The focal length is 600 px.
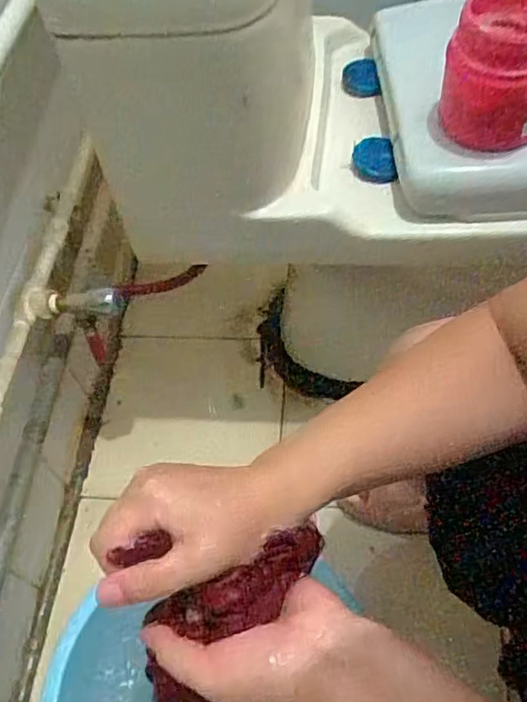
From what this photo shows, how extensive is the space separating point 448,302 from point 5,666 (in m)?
0.712

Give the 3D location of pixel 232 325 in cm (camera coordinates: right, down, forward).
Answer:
(-5.7, -4.5, 110.6)

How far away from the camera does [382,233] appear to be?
0.616 m

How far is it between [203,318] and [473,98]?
649mm

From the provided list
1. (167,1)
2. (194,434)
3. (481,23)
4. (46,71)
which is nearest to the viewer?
(167,1)

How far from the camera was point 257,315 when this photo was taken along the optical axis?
1105 millimetres

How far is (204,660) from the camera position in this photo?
32.0 cm

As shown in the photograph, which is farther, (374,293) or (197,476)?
(374,293)

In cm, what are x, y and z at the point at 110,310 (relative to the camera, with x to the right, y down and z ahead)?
(-18.3, -4.8, 73.4)

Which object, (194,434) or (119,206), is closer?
(119,206)

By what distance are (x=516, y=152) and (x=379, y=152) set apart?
143 millimetres

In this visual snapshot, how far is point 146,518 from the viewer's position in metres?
0.321

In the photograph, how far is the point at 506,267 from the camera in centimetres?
62.2

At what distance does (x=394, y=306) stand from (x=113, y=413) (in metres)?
0.541

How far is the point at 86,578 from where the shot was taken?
0.869m

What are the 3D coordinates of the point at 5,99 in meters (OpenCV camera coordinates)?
(-0.322, -0.314, 0.783)

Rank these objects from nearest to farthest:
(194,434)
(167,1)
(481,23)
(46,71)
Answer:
(167,1) → (481,23) → (46,71) → (194,434)

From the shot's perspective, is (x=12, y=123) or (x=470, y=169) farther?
(x=12, y=123)

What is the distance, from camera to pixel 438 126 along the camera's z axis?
57.8 cm

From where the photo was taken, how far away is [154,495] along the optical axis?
1.069ft

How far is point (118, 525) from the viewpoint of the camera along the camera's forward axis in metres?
0.323

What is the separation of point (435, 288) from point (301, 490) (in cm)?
37.1

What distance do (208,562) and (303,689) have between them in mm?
80
